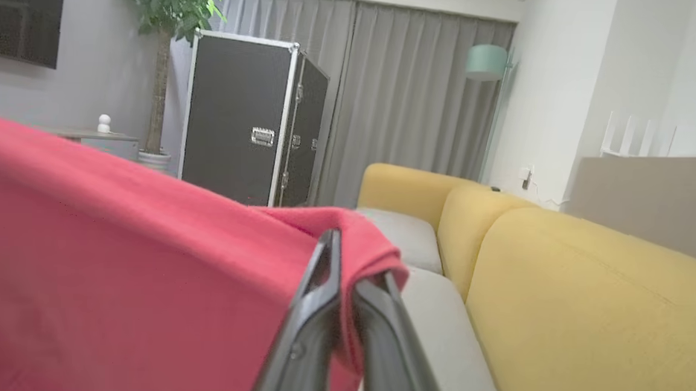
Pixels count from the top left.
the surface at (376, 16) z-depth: 3.35 m
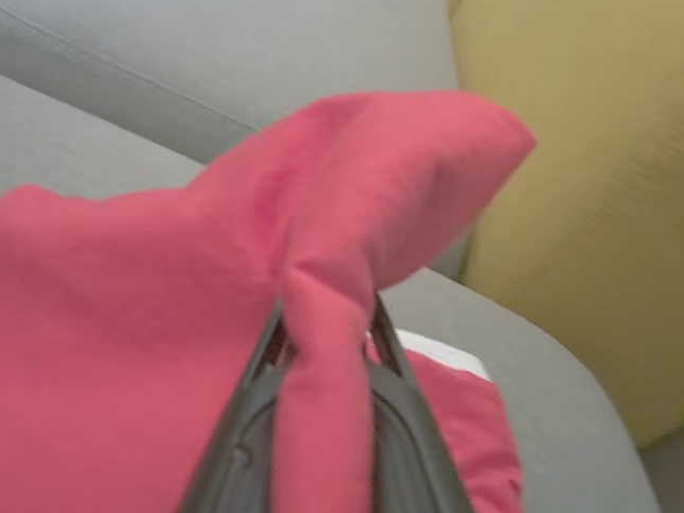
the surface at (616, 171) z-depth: 0.45 m
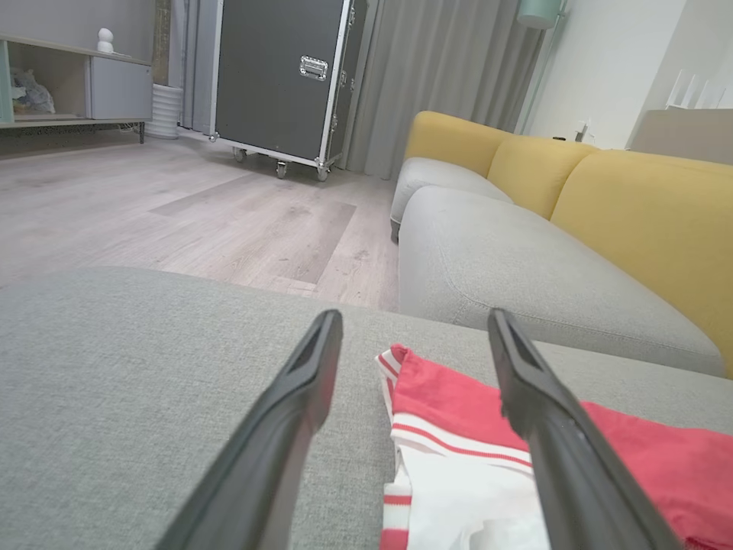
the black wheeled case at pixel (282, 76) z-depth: 2.32 m
